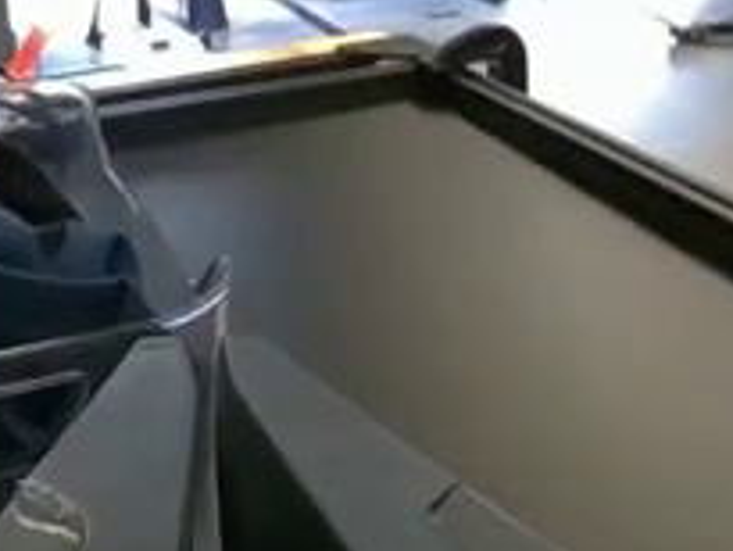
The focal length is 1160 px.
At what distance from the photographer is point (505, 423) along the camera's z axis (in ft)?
1.421

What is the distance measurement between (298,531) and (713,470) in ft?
1.165

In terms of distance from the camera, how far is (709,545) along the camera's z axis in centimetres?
37.7

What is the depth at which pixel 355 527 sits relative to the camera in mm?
72

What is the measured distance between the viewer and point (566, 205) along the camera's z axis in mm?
613

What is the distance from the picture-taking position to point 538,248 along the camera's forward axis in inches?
22.40

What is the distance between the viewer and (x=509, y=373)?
46.4 centimetres

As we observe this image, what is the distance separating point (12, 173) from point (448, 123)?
0.364m

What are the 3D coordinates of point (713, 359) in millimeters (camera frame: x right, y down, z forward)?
(127, 31, 477)

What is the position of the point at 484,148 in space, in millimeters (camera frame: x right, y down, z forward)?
(64, -74, 693)

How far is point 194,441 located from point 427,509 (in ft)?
0.063

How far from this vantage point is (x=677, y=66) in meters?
3.169

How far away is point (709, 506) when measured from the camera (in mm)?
395

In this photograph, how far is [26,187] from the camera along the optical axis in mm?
420

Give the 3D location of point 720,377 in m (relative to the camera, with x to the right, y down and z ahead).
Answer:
(0.125, 0.036, 0.464)
